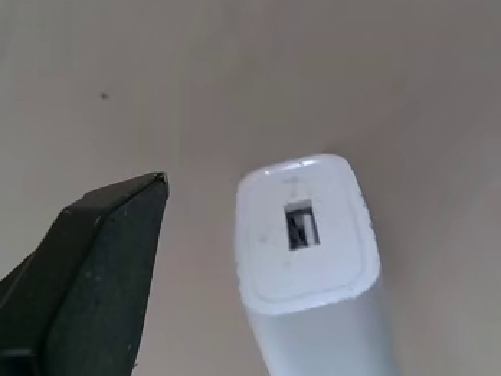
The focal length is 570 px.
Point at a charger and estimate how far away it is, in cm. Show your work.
Location: (320, 310)
Opposite edges: (252, 327), (382, 301)
Size in the image = sqrt((382 - 252)**2 + (327 - 301)**2) = 133 px
Actual size ~ 2.2 cm
Depth = focal length * actual size / size in the image = 570 * 2.2 / 133 = 9.4 cm
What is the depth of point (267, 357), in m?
0.10
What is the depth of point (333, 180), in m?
0.11
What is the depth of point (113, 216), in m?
0.08
